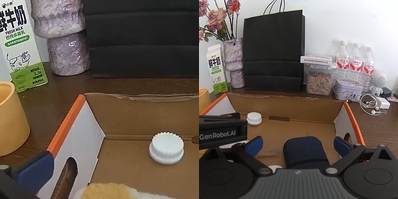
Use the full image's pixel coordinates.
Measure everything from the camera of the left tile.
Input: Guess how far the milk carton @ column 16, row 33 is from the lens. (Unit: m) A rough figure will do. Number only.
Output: 0.42
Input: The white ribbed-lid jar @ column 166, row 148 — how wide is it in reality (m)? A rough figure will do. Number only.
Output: 0.04
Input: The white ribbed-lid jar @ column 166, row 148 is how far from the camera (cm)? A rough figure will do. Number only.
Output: 27
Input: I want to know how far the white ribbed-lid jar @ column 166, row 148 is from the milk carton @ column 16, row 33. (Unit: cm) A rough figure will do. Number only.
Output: 35
